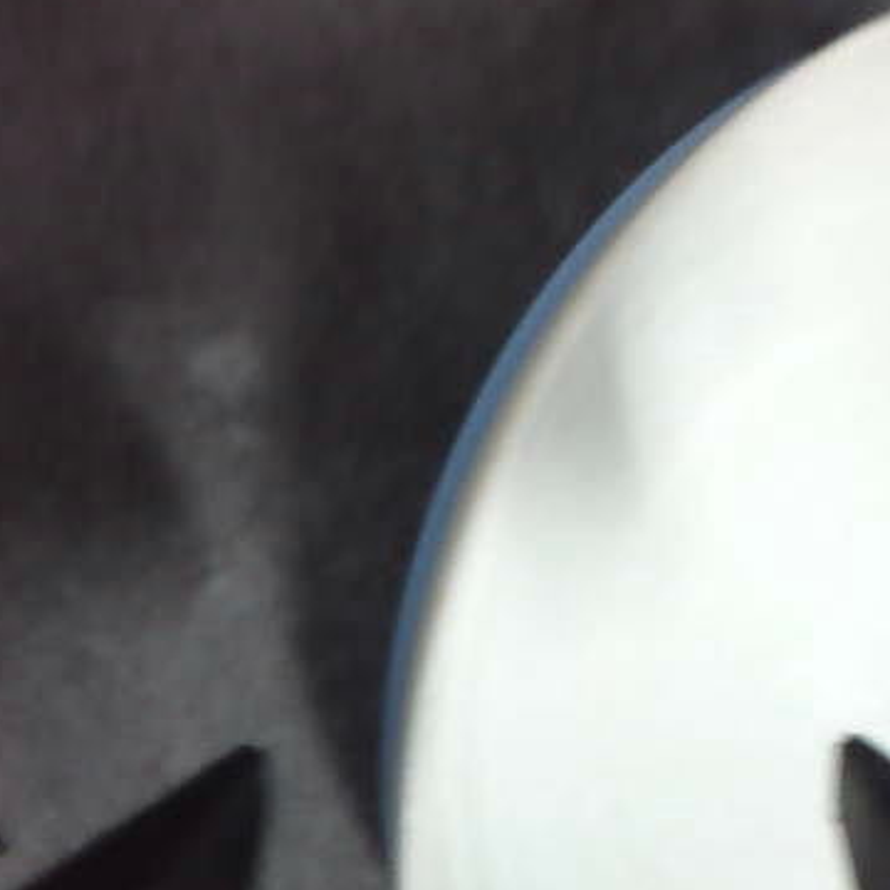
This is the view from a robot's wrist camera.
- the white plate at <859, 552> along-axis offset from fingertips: 6.0 cm.
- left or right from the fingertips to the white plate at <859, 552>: Right.
